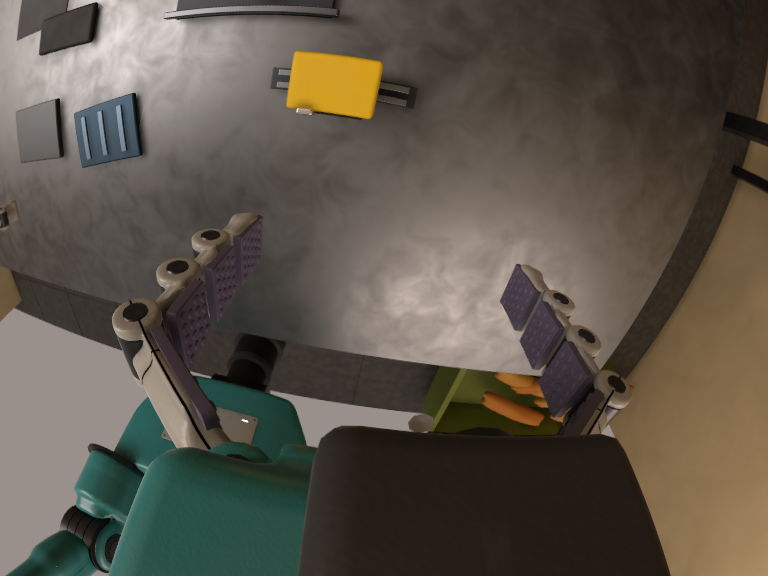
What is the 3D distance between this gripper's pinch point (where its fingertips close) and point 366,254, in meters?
0.341

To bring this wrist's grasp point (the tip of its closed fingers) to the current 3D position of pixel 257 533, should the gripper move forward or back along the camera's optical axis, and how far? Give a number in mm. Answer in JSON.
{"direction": "back", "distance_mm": 119}

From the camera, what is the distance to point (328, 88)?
0.287m

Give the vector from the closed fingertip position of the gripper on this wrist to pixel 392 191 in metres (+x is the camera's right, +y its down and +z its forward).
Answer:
(0.009, -0.116, 0.285)

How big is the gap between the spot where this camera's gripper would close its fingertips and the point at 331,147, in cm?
31.1

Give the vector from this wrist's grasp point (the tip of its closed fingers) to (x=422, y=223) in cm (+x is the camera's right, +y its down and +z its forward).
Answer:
(5.1, -7.7, 31.0)

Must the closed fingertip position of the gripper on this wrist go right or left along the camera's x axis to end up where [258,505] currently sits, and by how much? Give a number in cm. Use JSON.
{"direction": "left", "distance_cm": 1.8}

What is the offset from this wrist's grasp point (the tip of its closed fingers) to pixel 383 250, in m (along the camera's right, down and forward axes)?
(-0.003, -0.041, 0.334)

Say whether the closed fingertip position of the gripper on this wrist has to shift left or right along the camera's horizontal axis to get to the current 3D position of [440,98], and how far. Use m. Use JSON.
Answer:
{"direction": "right", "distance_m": 0.067}

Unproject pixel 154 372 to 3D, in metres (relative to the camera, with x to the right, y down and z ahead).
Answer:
(-0.055, 0.020, 0.065)

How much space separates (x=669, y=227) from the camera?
0.441 meters

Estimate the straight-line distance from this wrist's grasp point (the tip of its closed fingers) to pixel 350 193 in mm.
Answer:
312

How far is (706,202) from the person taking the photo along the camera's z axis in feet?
3.727

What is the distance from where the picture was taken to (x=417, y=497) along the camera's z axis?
2.0 centimetres

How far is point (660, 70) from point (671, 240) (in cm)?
30.6

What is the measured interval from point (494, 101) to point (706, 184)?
1.695 meters

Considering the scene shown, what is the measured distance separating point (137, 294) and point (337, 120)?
50.1cm

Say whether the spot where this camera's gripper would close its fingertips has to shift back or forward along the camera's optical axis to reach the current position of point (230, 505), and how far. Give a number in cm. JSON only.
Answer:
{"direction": "back", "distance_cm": 11.7}

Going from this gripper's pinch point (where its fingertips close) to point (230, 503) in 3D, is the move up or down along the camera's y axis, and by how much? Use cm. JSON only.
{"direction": "down", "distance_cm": 3.9}

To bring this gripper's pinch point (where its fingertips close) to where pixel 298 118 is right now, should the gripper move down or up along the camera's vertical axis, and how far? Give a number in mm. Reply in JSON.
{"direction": "up", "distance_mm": 202}
